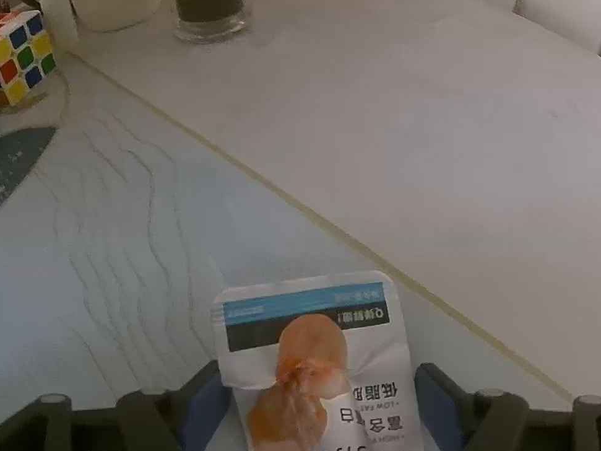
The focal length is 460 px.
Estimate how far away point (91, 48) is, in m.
0.32
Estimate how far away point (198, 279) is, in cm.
19.6
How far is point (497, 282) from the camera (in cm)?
19.7
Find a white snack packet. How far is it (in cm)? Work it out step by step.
Pixel: (312, 356)
Edges: (238, 407), (413, 383)
Apparent size = sqrt((413 - 238)**2 + (407 - 383)**2) = 177 px
Physical size ~ 5.2 cm
Distance = focal length * physical size / apparent size = 460 * 5.2 / 177 = 13.5 cm
